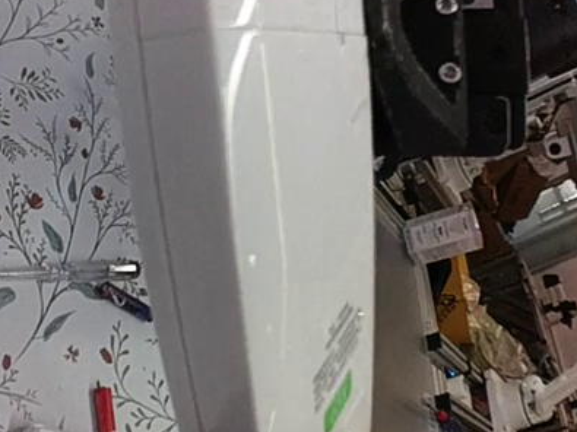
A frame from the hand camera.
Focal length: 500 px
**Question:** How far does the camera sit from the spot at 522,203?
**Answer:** The camera is separated from the spot at 522,203 by 12.9 ft.

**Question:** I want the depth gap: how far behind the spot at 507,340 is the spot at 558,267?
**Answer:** The camera's distance to the spot at 558,267 is greater than its distance to the spot at 507,340 by 6.7 ft.

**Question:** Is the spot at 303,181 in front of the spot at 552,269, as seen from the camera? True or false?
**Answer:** True

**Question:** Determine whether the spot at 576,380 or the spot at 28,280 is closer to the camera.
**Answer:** Checking the spot at 576,380 against the spot at 28,280, the one with less depth is the spot at 28,280.

